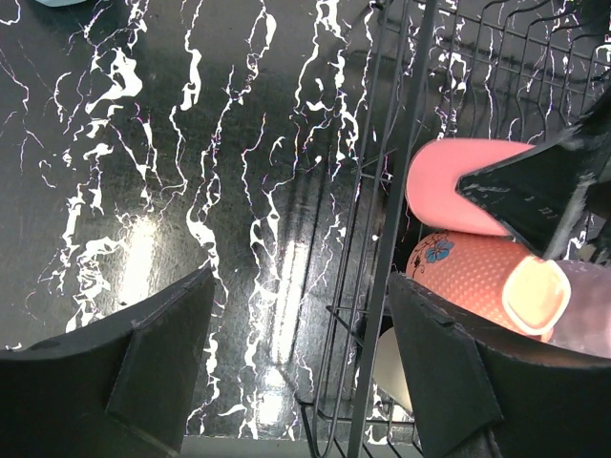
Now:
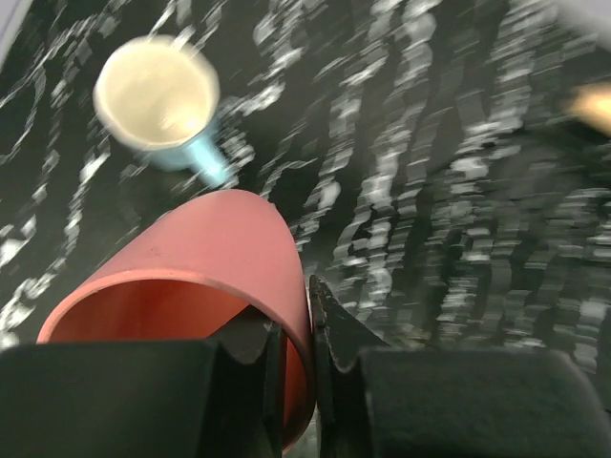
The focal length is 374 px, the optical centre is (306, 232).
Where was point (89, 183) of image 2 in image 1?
out of view
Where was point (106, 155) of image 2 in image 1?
out of view
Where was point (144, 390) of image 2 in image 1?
on the gripper
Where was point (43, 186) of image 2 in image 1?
out of view
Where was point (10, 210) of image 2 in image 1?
out of view
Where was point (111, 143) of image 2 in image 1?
out of view
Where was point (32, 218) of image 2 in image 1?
out of view
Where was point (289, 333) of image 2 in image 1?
on the gripper
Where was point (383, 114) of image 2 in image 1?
out of view
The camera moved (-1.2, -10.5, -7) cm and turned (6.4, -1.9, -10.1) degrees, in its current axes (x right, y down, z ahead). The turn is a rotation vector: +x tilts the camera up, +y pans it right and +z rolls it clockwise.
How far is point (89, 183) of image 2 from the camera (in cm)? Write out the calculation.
In image 1: out of view, so can't triangulate
Estimated depth ~ 36.8 cm
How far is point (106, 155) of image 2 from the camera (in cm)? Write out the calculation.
In image 1: out of view, so can't triangulate
Estimated depth ~ 37.3 cm
